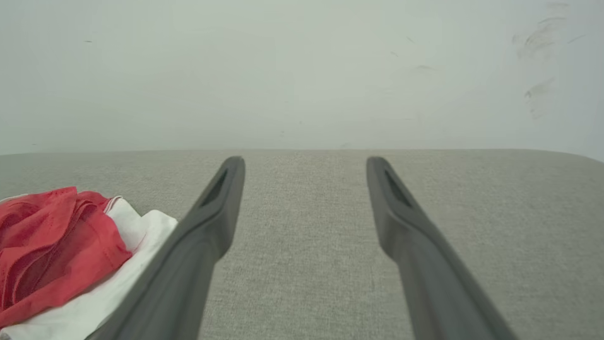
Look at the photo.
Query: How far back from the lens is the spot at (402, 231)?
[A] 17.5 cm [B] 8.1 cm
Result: B
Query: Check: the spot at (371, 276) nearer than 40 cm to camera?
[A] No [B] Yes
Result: B
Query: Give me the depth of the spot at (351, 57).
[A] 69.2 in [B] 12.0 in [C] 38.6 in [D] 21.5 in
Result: D
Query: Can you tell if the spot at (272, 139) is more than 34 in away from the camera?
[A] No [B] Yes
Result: A
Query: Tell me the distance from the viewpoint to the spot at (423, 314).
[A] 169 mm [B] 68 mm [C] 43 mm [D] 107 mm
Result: B
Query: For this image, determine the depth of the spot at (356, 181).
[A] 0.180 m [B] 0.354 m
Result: B
